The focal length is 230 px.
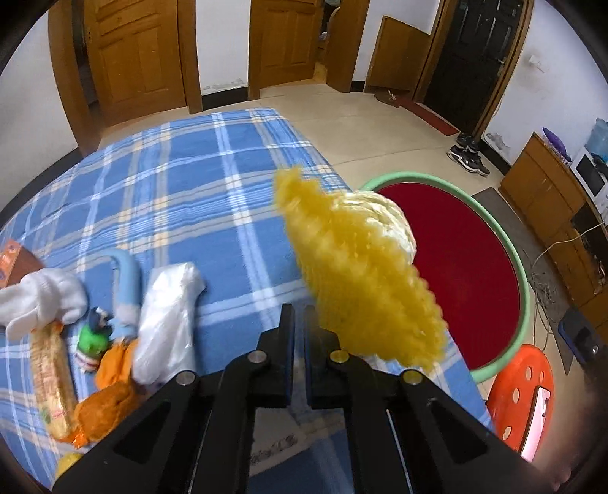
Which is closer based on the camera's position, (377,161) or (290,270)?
(290,270)

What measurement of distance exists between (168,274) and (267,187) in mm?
111

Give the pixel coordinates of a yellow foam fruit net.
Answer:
[361,274]

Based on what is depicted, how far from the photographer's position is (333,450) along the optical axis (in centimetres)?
9.4

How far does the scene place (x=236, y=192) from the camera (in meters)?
0.184

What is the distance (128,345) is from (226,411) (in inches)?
3.59

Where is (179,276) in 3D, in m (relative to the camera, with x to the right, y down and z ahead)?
(-0.066, 0.014, 0.115)

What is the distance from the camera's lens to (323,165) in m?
0.215

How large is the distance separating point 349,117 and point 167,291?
1.727 metres

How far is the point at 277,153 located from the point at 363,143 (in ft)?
4.135

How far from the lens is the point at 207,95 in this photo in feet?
4.248

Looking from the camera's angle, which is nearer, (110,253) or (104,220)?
(110,253)

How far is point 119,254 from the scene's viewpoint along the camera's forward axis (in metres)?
0.125

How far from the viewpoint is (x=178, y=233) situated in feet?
0.522

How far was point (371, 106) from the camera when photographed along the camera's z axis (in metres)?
1.676

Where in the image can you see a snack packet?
[51, 384]

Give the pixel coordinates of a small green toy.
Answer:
[93,334]

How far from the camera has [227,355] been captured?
0.119 metres

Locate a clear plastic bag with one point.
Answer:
(167, 315)

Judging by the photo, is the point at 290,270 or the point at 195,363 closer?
the point at 195,363

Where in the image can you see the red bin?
[456,266]

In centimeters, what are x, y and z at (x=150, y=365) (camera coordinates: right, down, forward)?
(-7.2, 5.4, 8.5)

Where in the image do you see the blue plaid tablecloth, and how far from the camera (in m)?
(171, 190), 0.179 m
